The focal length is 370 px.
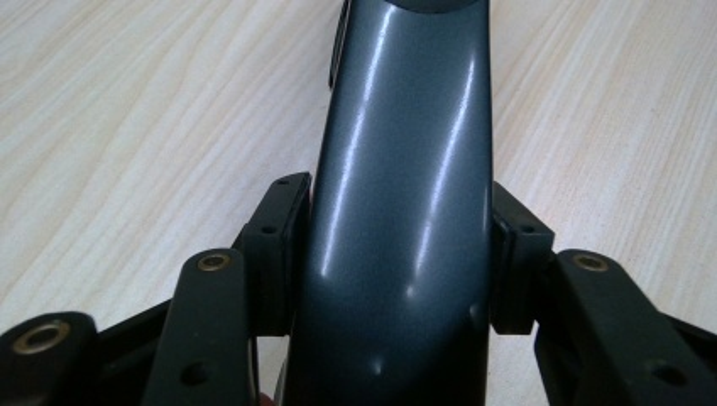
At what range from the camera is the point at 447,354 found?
0.078m

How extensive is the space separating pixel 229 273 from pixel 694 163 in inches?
8.08

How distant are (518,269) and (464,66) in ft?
0.164

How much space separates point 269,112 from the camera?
0.165 m

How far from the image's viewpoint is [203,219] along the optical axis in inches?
5.86

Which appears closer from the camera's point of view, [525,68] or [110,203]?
[110,203]

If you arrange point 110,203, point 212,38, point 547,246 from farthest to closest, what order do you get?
point 212,38, point 110,203, point 547,246

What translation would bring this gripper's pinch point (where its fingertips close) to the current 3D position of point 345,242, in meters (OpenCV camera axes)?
(-0.012, 0.001, -0.032)

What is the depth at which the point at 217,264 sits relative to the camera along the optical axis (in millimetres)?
73

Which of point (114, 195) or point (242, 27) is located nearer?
point (114, 195)

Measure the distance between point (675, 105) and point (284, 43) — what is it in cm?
19.2

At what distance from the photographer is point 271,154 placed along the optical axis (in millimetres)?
159

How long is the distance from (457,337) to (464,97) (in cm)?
5.6

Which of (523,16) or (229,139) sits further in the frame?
(523,16)

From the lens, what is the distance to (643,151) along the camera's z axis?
16.7cm

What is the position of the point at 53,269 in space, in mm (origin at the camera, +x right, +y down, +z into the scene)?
(-117, 26, 140)

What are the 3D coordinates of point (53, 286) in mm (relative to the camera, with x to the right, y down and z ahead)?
(-116, 32, 138)

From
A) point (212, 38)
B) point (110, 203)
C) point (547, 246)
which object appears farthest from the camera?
point (212, 38)

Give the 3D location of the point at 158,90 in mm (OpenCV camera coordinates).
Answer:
(-91, -52, 167)

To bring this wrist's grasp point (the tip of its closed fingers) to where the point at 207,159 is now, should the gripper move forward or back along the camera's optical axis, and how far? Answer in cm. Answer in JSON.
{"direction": "forward", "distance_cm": 4.3}

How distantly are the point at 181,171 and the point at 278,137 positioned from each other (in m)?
0.043

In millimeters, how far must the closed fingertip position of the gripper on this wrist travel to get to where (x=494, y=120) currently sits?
89

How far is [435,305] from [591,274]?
30mm

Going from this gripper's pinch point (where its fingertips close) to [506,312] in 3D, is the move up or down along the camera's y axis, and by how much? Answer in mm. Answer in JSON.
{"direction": "down", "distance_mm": 17}

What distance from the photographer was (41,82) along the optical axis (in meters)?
0.165

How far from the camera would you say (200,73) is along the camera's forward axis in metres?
0.170

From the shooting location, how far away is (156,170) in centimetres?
15.5
